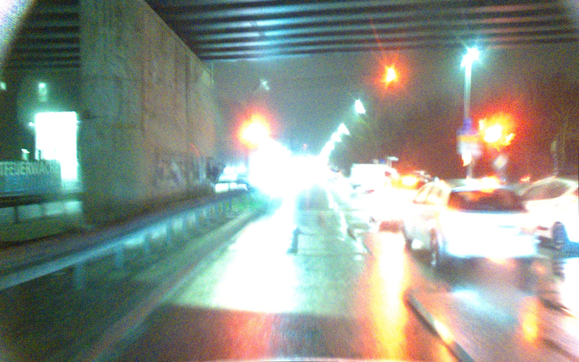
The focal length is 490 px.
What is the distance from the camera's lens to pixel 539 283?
712 centimetres

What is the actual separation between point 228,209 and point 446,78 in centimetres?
2785

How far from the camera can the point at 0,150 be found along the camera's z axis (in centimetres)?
5862

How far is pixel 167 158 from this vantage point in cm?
1126

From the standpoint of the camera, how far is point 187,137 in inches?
520

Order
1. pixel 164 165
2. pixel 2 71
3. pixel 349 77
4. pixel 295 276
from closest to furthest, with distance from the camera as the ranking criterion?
pixel 295 276
pixel 164 165
pixel 2 71
pixel 349 77

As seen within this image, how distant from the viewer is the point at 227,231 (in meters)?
11.4

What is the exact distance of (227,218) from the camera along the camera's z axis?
14360mm

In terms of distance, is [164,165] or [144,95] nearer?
[144,95]

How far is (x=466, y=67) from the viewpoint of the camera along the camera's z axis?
3927 centimetres

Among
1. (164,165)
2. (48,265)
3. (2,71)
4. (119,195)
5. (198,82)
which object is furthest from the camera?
(2,71)

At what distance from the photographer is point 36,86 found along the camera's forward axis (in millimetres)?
58100

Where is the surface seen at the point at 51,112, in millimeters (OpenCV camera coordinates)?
(-29011, -7424, 58174)

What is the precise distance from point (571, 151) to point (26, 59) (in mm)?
58941

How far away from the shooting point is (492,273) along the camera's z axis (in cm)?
760

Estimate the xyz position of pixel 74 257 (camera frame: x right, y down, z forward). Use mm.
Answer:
(-2189, 756, 4841)

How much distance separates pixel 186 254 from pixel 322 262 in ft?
7.61

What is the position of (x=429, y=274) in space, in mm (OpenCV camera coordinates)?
(2091, 1409, 7503)

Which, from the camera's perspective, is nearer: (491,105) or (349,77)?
(349,77)

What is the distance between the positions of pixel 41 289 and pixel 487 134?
127ft

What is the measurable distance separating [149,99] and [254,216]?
23.9 ft

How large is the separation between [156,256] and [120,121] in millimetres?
2789

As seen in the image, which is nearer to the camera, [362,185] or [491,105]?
[362,185]
